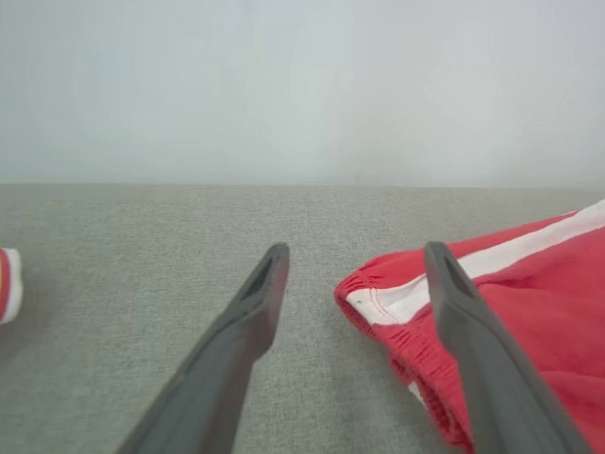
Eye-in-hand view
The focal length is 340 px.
| the surface at (283, 360) z distance from camera | 16.9 cm |
| lens-to-surface at (194, 325) distance | 18.5 cm |
| depth at the surface at (255, 16) | 37.9 cm |
| the surface at (44, 55) camera distance | 38.6 cm |
| the surface at (43, 278) depth from viewpoint | 20.9 cm |
| dist the surface at (255, 16) to the surface at (292, 16) | 4.0 cm |
| depth of the surface at (292, 16) | 38.0 cm |
| d(the surface at (158, 107), the surface at (283, 360)) | 36.2 cm |
